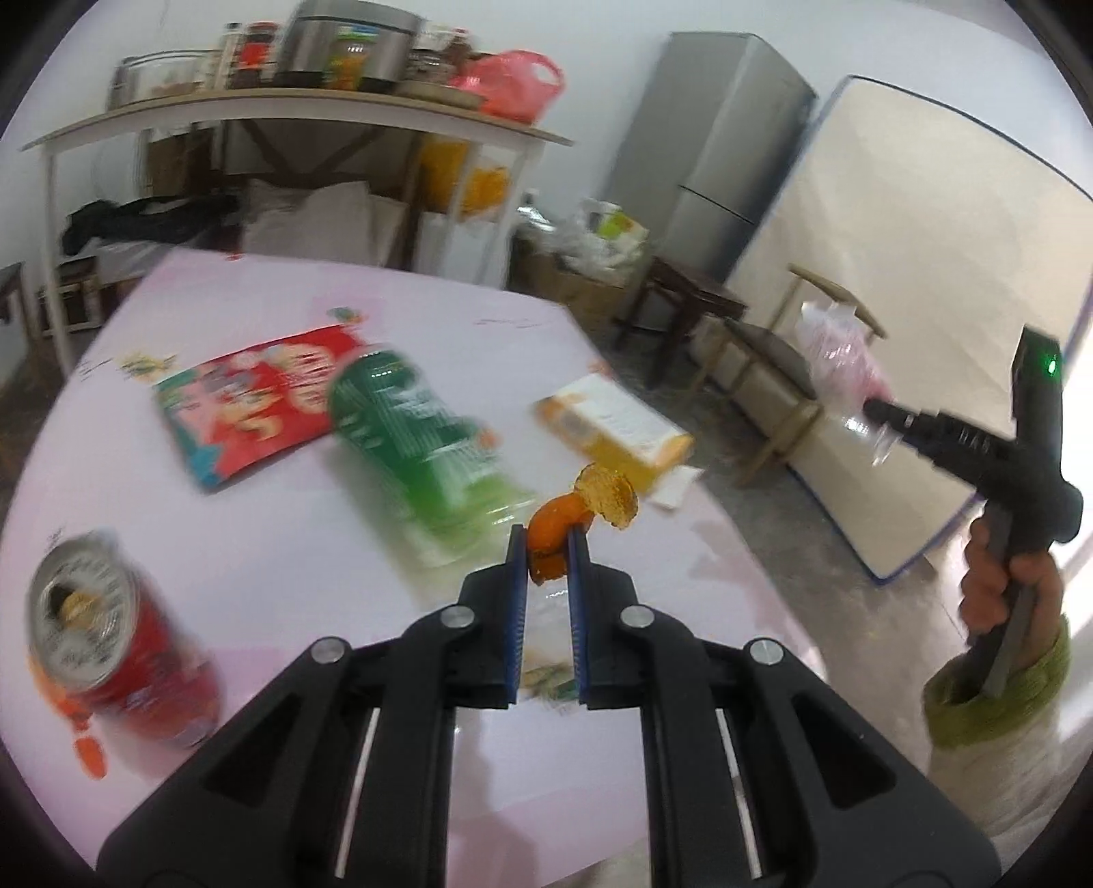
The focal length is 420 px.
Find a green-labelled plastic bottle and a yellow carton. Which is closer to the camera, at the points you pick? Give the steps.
Green-labelled plastic bottle: at (417, 436), depth ~ 22.8 cm
Yellow carton: at (616, 425), depth ~ 35.3 cm
Depths: 22.8 < 35.3
Closer to the camera: green-labelled plastic bottle
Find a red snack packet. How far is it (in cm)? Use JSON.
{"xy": [260, 404], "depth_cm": 25.8}
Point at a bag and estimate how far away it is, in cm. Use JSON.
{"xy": [843, 356], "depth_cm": 22.0}
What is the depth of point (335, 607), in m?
0.192
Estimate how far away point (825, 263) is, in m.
1.344
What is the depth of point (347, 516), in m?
0.238
